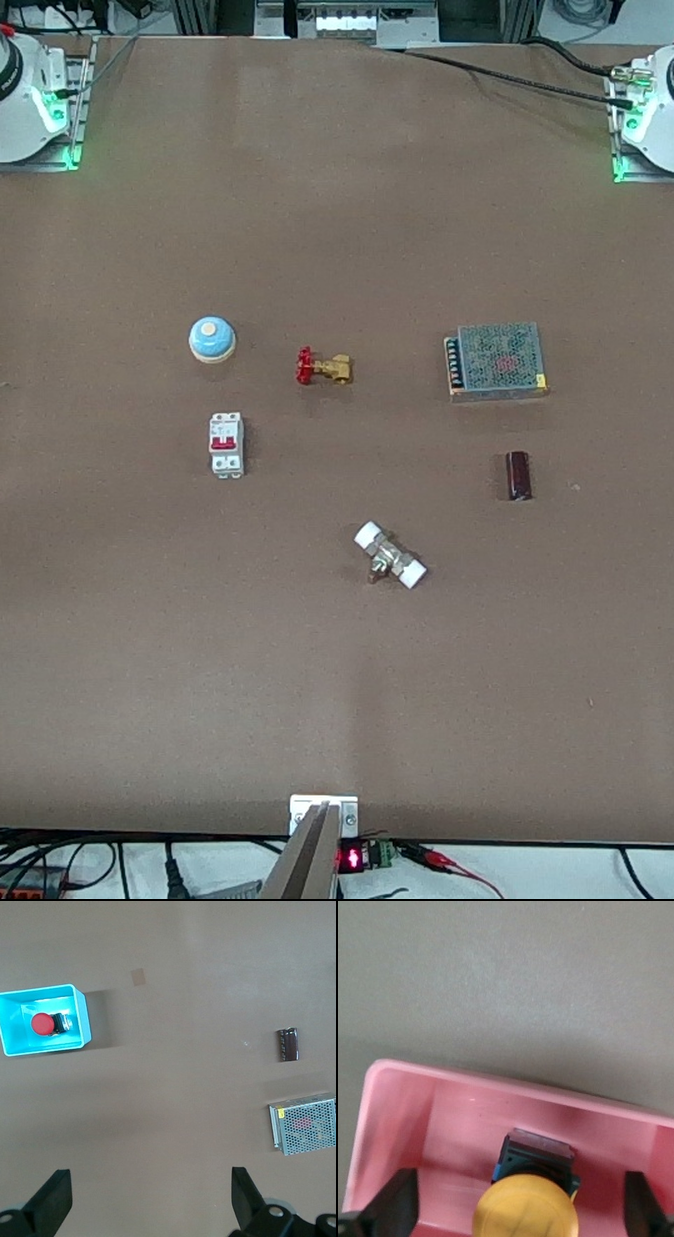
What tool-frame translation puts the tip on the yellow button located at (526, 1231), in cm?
0.2 cm to the right / 0.5 cm down / 2.7 cm back

